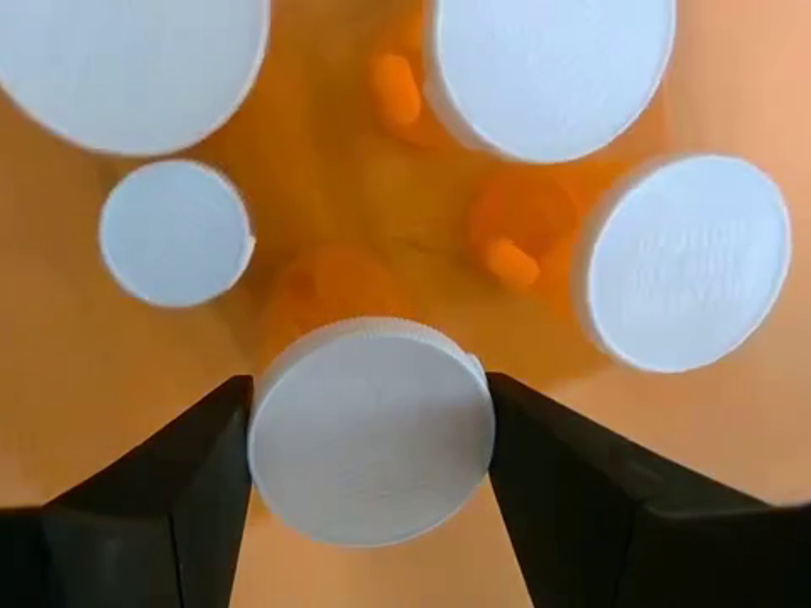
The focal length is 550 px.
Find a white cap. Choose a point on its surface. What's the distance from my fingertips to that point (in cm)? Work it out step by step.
Where the fingertips would meet: at (377, 398), depth ≈ 10.9 cm
White cap: at (372, 423), depth ≈ 9.4 cm
Ahead = object depth − fingertip depth = 9.4 − 10.9 = -1.5 cm
Right of the fingertips ≈ -0.2 cm
Down from the fingertips ≈ 0.2 cm
Distance = √(ahead² + right² + down²) = √((-1.5)² + (-0.2)² + 0.2²) = 1.5 cm
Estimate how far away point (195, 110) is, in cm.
8.8
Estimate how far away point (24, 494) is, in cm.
17.2
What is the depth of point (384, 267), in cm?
16.9
